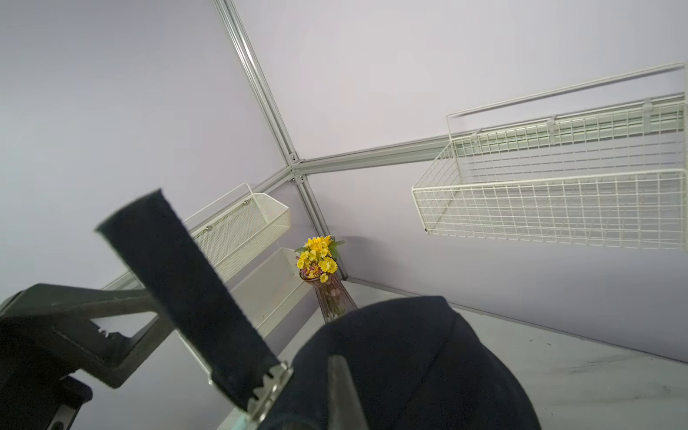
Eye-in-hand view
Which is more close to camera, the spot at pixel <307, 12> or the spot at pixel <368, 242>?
Going with the spot at pixel <307, 12>.

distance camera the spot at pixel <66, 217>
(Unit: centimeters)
Approximately 51.4 cm.

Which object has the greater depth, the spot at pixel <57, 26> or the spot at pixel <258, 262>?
The spot at pixel <258, 262> is further away.

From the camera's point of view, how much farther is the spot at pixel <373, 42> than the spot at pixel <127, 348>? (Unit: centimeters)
Just about 38.4 cm.

